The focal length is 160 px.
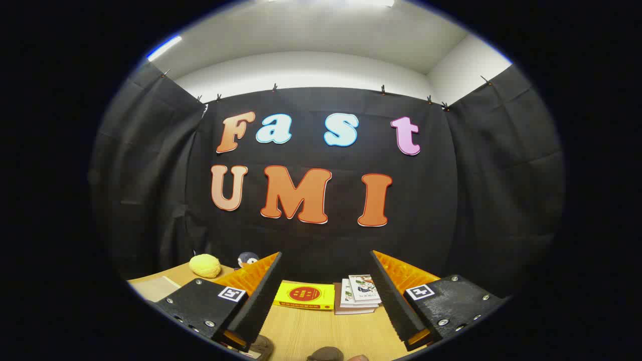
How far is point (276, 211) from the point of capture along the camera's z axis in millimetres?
857

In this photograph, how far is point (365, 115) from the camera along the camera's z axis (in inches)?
34.67

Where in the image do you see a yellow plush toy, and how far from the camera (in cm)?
(205,265), 53.1 cm

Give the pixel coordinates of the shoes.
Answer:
(325, 354)

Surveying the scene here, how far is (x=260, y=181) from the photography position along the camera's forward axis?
0.893m

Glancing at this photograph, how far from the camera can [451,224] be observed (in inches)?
29.46

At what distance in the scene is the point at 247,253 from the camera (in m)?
0.619

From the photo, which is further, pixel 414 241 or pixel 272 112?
pixel 272 112

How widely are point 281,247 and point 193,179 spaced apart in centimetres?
91.4

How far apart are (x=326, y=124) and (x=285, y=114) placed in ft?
0.966

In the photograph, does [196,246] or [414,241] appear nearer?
[414,241]

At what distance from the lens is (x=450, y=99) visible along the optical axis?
1.012 meters

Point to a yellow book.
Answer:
[305,295]

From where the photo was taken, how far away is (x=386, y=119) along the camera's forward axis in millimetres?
865

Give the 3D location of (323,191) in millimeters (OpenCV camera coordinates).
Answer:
(-14, 27, 842)

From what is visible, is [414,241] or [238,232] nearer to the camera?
[414,241]

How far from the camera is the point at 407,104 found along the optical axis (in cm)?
87.1

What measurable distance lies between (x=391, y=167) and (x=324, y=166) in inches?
14.19

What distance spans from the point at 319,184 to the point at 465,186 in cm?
87.6

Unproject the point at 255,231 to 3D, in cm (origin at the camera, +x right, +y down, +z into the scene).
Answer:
(-41.1, 29.4, 86.4)
